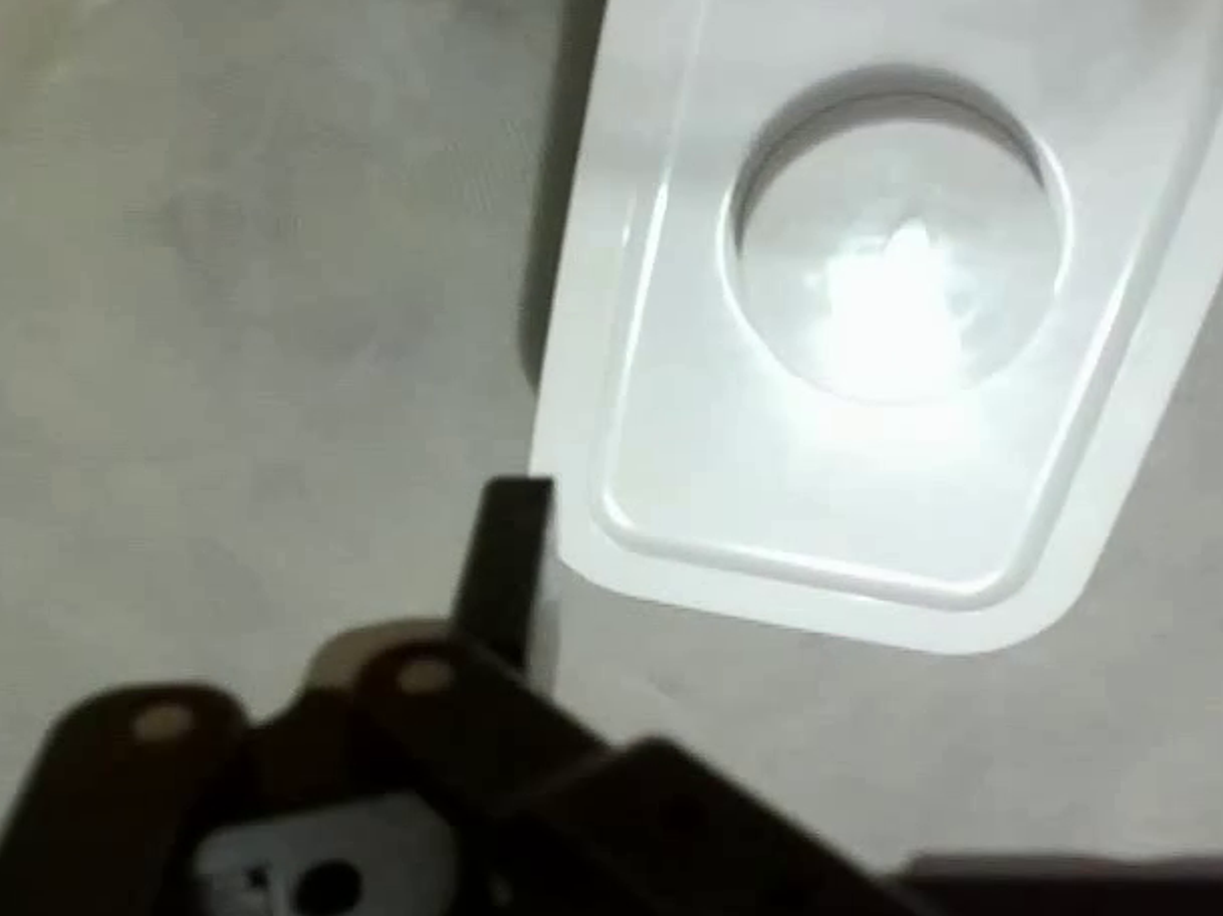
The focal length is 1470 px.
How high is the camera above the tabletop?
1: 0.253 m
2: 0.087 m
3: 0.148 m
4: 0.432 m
1
